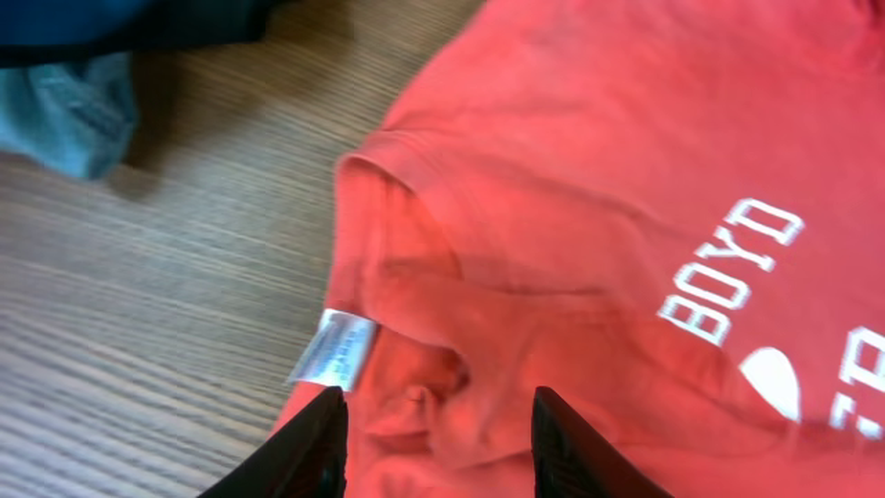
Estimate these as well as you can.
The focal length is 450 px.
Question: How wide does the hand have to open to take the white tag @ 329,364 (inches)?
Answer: Approx. 1.0 inches

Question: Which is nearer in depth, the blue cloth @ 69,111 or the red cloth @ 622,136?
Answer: The blue cloth

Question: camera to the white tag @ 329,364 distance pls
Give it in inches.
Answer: Approx. 7.7 inches

